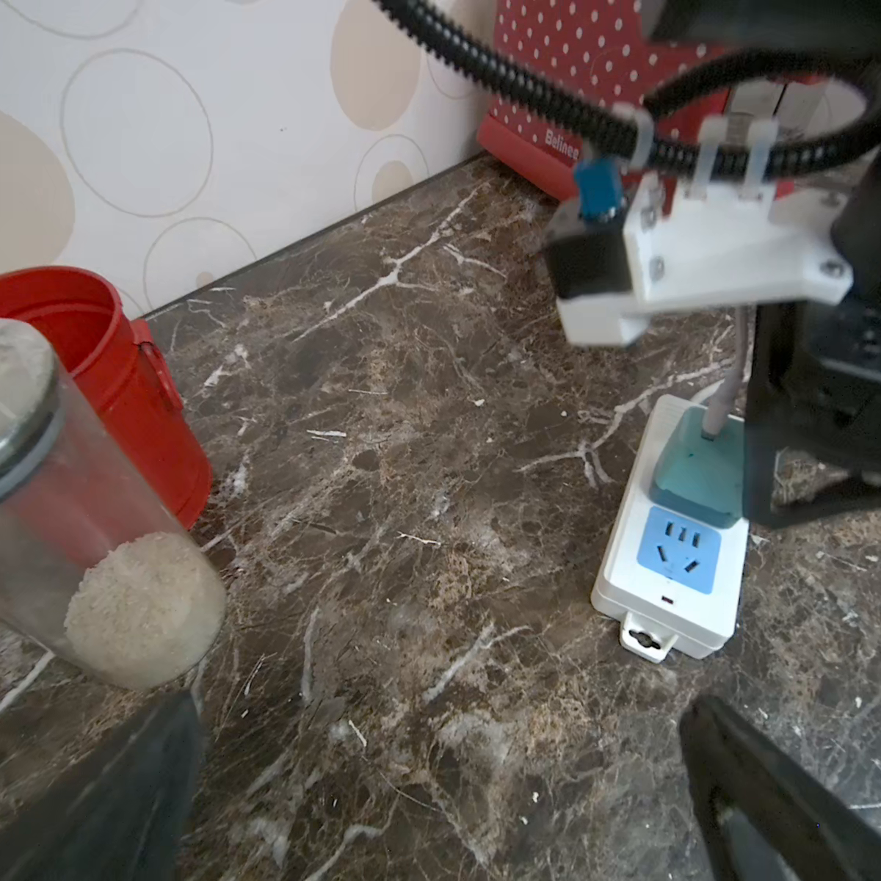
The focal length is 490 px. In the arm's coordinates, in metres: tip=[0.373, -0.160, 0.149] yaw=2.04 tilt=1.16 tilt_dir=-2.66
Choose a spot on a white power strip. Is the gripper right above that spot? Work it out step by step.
White power strip: pixel (674, 613)
Going straight down, the gripper lands at: (448, 802)
Gap right in the picture ≈ 0.102 m
Gap up in the picture ≈ 0.062 m
Picture right, in the arm's axes = (cos(yaw), sin(yaw)) = (cos(2.04), sin(2.04)) = (-0.452, 0.892)
Picture up, in the arm's axes = (-sin(yaw), cos(yaw)) = (-0.892, -0.452)
Move = gap right × picture right + gap up × picture up = 0.102 × (-0.452, 0.892) + 0.062 × (-0.892, -0.452) = (-0.101, 0.063) m
Target = tip + move = (0.373, -0.160) + (-0.101, 0.063) = (0.272, -0.097) m
Length of the move = √((-0.101)² + 0.063²) = 0.119 m
Lined up (within 0.02 m)? 0.119 ≥ 0.02, so no
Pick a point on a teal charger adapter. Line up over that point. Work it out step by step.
Teal charger adapter: pixel (699, 475)
Going straight down, the gripper lands at: (448, 802)
Gap right in the picture ≈ 0.117 m
Gap up in the picture ≈ 0.109 m
Picture right, in the arm's axes = (cos(yaw), sin(yaw)) = (cos(2.04), sin(2.04)) = (-0.452, 0.892)
Picture up, in the arm's axes = (-sin(yaw), cos(yaw)) = (-0.892, -0.452)
Move = gap right × picture right + gap up × picture up = 0.117 × (-0.452, 0.892) + 0.109 × (-0.892, -0.452) = (-0.150, 0.055) m
Target = tip + move = (0.373, -0.160) + (-0.150, 0.055) = (0.223, -0.105) m
Length of the move = √((-0.150)² + 0.055²) = 0.160 m
Lined up to begin with (within 0.02 m)? 0.160 ≥ 0.02, so no
